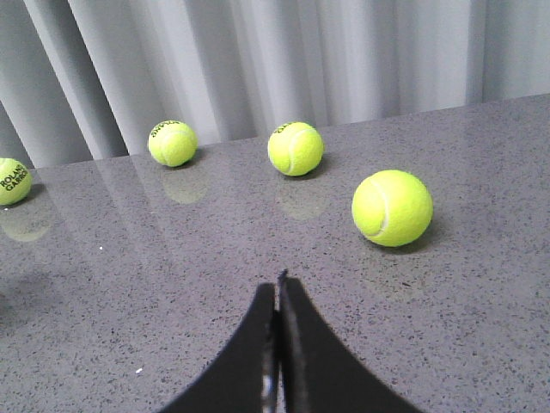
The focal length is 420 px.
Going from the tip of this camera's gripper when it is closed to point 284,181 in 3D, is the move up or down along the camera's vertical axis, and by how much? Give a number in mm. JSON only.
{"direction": "up", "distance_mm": 51}

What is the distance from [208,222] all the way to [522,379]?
0.32 meters

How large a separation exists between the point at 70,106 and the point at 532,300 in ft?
2.31

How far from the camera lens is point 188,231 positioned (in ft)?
1.53

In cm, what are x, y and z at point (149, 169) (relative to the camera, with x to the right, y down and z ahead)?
(-18.5, -4.0, 63.8)

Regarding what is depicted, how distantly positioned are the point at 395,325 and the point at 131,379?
194 mm

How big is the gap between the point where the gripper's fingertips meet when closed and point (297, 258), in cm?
27.4

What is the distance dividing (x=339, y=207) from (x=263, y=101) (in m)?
0.28

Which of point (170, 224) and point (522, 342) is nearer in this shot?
point (522, 342)

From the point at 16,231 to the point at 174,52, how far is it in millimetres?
327

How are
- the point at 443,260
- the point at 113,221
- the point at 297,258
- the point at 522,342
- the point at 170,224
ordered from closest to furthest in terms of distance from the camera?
the point at 522,342 → the point at 443,260 → the point at 297,258 → the point at 170,224 → the point at 113,221

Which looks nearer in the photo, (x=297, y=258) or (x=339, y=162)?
(x=297, y=258)

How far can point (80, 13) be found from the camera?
0.61 metres

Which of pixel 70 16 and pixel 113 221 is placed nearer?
pixel 113 221

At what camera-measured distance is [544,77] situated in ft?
1.97

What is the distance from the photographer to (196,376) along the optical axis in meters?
0.30

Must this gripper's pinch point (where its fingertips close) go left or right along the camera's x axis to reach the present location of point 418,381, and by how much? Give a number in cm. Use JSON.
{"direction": "right", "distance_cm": 8.8}

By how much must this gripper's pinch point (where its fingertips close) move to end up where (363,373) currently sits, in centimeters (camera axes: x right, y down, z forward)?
(1.2, -0.2, -4.6)

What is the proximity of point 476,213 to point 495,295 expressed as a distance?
0.344 feet

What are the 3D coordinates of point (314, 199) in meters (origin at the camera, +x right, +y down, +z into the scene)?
(0.047, 0.003, 0.474)

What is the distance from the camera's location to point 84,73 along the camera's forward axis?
0.67 meters

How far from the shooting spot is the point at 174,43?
0.62 metres

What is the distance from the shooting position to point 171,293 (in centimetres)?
38.1

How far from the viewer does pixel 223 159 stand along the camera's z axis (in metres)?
0.62

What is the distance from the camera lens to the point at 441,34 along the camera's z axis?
23.08 inches

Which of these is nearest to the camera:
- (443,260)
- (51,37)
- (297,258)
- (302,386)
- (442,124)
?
(302,386)

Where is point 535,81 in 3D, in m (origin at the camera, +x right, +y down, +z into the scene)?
(0.375, -0.164, 0.607)
